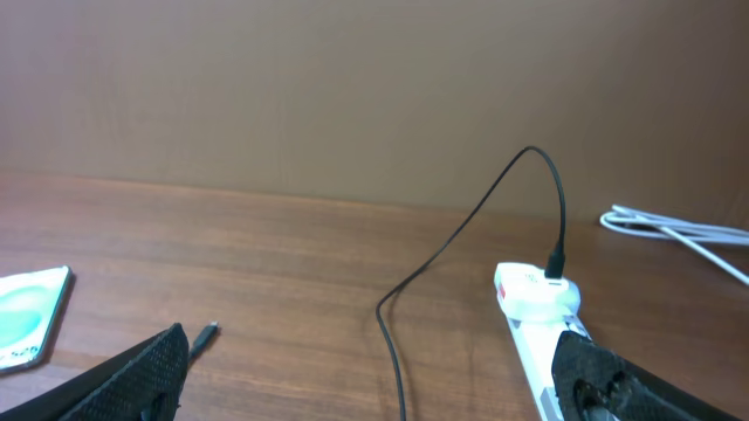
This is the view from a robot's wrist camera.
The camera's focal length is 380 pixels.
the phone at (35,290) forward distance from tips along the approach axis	23.9 centimetres
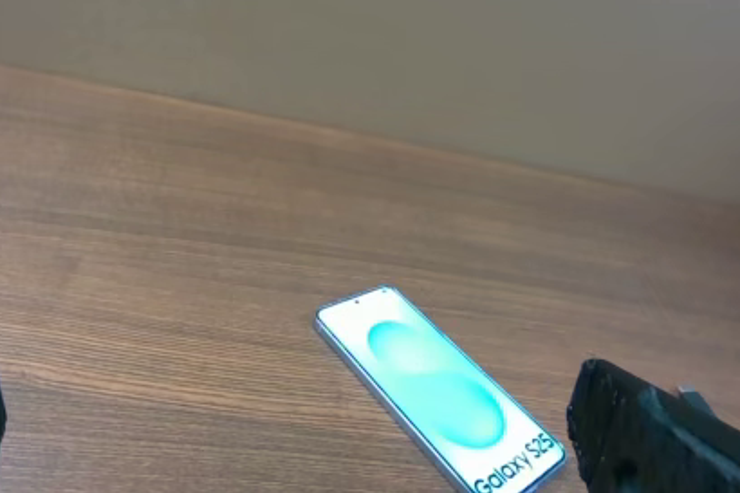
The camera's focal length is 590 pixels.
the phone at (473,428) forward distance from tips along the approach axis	15.2 centimetres
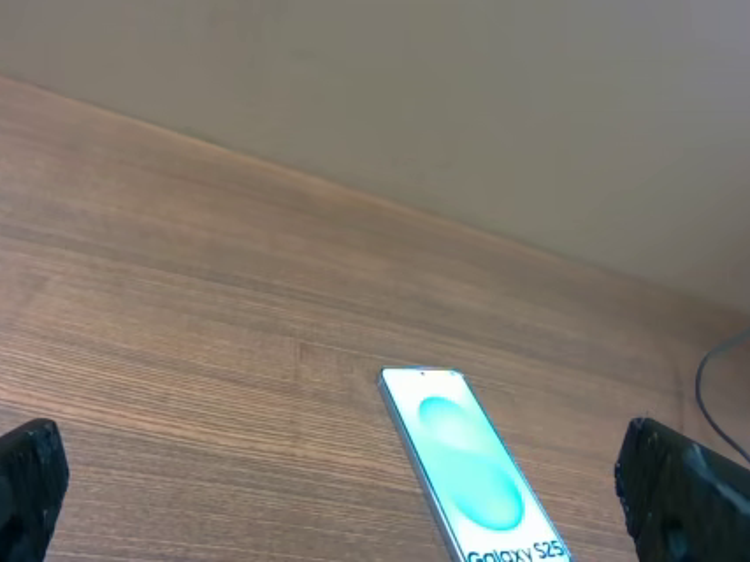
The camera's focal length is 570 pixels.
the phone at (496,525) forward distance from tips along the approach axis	14.3 centimetres
